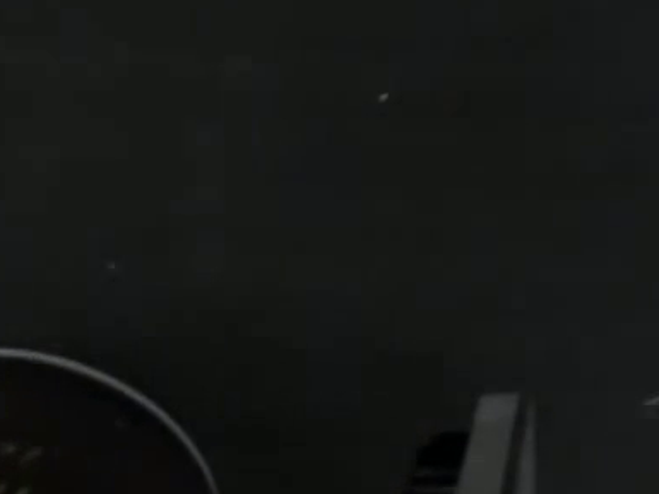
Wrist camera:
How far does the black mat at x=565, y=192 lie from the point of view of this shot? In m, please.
Around 0.234 metres.
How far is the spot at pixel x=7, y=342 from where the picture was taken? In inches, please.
Around 9.7 inches.
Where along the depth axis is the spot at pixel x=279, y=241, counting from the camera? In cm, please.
Around 23.7 centimetres.
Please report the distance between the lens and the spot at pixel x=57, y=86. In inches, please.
Around 8.9 inches.
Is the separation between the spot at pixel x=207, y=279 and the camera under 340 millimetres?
Yep.
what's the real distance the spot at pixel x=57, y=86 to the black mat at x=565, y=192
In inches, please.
Around 3.7 inches.
